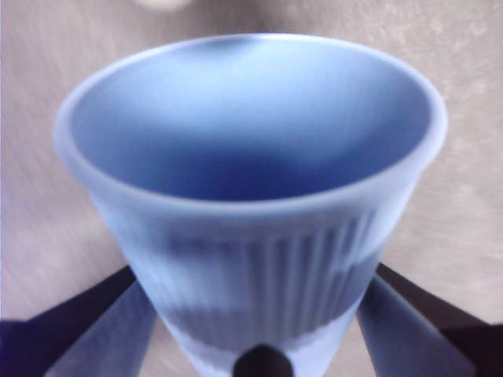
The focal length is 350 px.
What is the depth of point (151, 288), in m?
0.08
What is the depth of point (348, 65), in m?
0.10
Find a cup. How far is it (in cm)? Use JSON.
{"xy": [248, 165], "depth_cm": 13.0}
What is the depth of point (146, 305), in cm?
10.7
